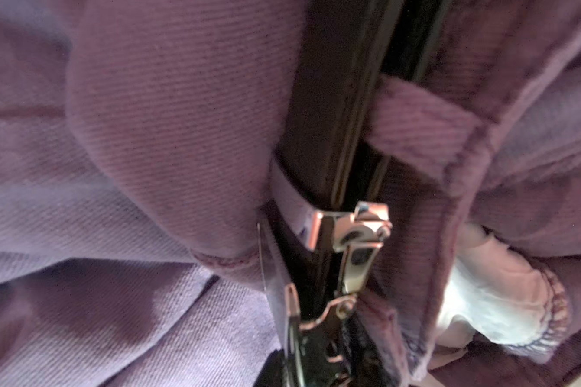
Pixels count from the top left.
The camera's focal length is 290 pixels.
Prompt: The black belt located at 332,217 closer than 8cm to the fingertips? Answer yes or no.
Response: Yes

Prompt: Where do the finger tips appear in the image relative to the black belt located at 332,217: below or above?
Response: Below

